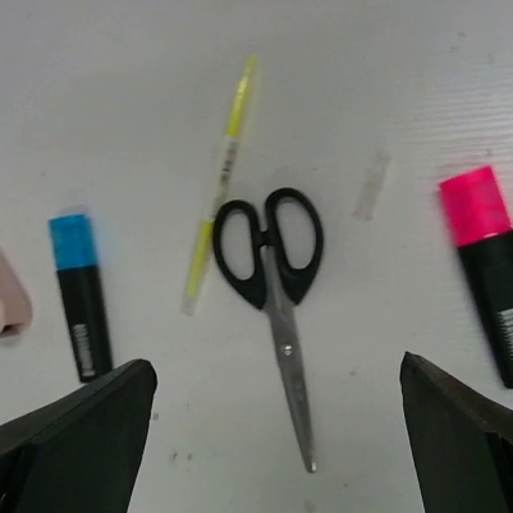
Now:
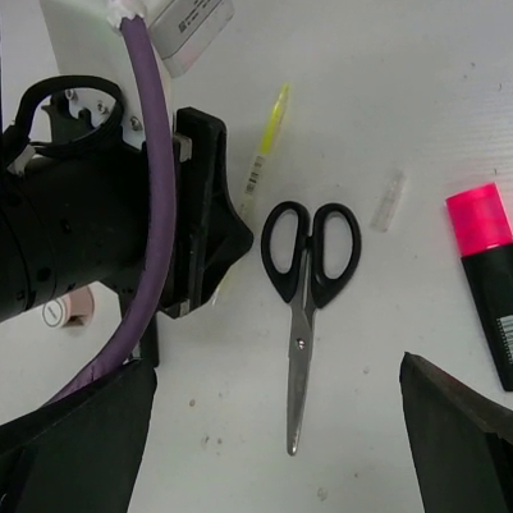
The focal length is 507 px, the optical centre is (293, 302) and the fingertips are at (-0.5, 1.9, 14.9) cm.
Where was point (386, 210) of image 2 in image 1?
[370, 196]
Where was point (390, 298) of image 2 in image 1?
[379, 292]
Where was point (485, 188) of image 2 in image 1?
[480, 172]
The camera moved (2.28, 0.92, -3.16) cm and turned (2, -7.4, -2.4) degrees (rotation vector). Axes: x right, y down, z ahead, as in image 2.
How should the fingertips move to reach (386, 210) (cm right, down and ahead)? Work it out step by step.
Match in image 1: (370, 196)
Lens distortion: small
With the camera's turn undone = (370, 196) rotated by (-2, 7.4, 2.4) degrees = (442, 216)
Shift in x = 442 - 386 = 56 px
Pixels from centre = 442 - 293 = 149 px
Depth = (focal length * move right - pixels from centre * move ahead) / shift = (507 * 2.28 - 149 * (-3.16)) / 56 = (1155.96 - (-470.84)) / 56 = 1626.8 / 56 = 29.1 cm
Right of the camera = (x - centre x) * depth / focal length = (386 - 293) * 29.1 / 507 = 5.3 cm
Down from the camera = (y - centre y) * depth / focal length = (210 - 302) * 29.1 / 507 = -5.3 cm
From the fingertips = (right, down, depth) - fingertips = (5.3, -5.3, 29.1) - (-0.5, 1.9, 14.9) = (5.8, -7.2, 14.2) cm
Is that point where the fingertips would close? no
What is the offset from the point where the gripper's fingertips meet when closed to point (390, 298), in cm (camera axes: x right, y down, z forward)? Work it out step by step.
Match in image 1: (379, 292)
Lens distortion: small
With the camera's turn undone = (379, 292) rotated by (-2, 7.4, 2.4) degrees = (448, 315)
Shift in x = 448 - 390 = 58 px
Pixels from centre = 448 - 293 = 155 px
Depth = (focal length * move right - pixels from centre * move ahead) / shift = (507 * 2.28 - 155 * (-3.16)) / 58 = (1155.96 - (-489.8)) / 58 = 1645.76 / 58 = 28.4 cm
Right of the camera = (x - centre x) * depth / focal length = (390 - 293) * 28.4 / 507 = 5.4 cm
Down from the camera = (y - centre y) * depth / focal length = (298 - 302) * 28.4 / 507 = -0.2 cm
From the fingertips = (right, down, depth) - fingertips = (5.4, -0.2, 28.4) - (-0.5, 1.9, 14.9) = (5.9, -2.1, 13.5) cm
Is that point where the fingertips would close? no
